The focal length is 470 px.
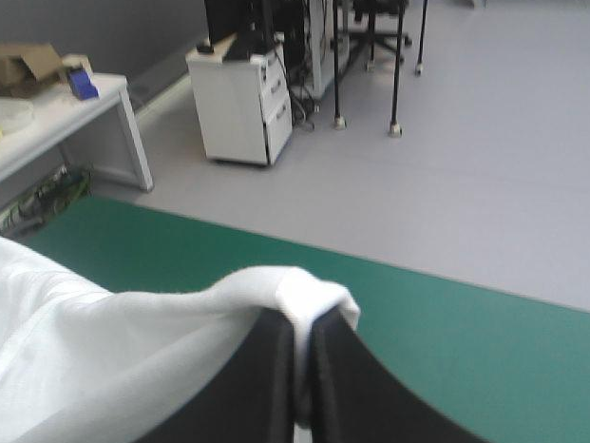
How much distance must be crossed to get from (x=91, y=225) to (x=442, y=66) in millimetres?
3041

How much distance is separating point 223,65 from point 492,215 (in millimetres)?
1421

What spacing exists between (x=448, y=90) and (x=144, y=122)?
78.67 inches

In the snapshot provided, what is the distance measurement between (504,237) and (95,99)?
1.86 metres

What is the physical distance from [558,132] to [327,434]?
9.676ft

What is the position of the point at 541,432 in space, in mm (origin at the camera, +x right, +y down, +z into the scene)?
(318, 272, 628)

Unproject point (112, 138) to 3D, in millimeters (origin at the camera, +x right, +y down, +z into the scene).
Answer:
(-931, -425, 2382)

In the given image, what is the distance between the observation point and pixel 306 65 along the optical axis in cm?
295.3

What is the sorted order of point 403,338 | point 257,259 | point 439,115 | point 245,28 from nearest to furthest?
1. point 403,338
2. point 257,259
3. point 245,28
4. point 439,115

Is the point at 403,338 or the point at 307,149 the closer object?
the point at 403,338

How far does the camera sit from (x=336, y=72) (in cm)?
292.1

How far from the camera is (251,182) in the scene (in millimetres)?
2414

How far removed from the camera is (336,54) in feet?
9.51

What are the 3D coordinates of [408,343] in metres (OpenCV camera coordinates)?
(0.174, 0.188, 0.739)

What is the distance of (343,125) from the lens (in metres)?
2.80

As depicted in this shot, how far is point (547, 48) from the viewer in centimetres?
349.6

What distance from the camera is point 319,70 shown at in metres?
2.92

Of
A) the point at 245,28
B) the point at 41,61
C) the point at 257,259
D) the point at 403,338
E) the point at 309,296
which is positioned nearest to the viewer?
the point at 309,296

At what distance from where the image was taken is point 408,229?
204.9cm

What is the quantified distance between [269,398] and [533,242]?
2112 millimetres

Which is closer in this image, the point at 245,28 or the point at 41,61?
the point at 41,61

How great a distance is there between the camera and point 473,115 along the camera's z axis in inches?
109.94

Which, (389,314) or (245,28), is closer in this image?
(389,314)
